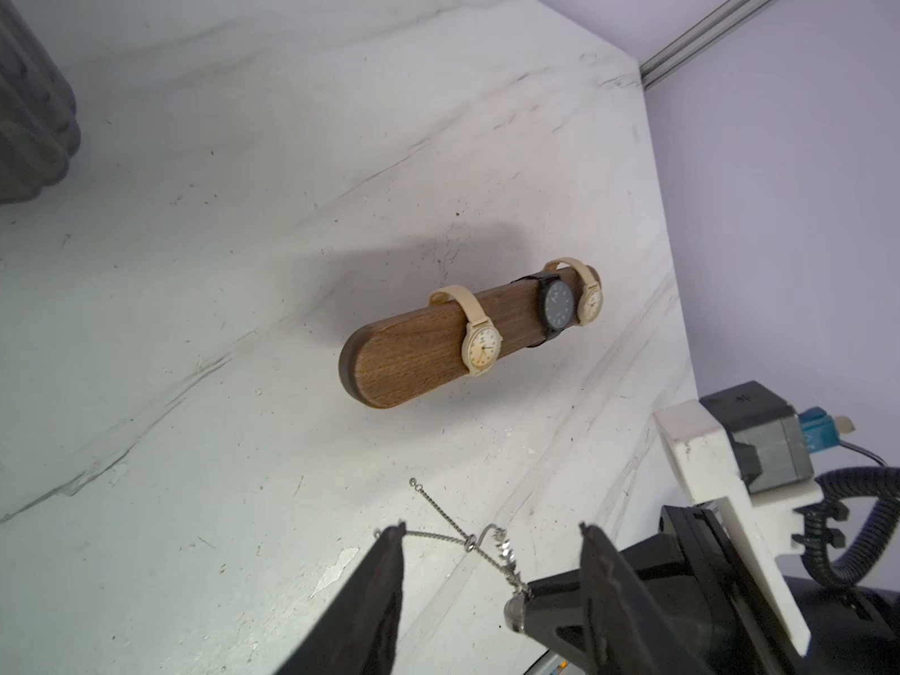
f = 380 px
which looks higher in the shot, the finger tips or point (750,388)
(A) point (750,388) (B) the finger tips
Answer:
A
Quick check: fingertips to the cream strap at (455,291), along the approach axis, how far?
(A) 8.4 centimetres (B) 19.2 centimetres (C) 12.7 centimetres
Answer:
B
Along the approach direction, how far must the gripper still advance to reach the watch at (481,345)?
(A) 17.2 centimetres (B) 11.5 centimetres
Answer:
A
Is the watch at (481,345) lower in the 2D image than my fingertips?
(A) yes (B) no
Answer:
B
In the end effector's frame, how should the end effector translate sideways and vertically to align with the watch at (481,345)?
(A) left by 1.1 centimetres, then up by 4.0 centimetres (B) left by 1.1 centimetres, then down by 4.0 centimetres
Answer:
B
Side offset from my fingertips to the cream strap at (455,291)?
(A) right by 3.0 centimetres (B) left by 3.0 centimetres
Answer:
B
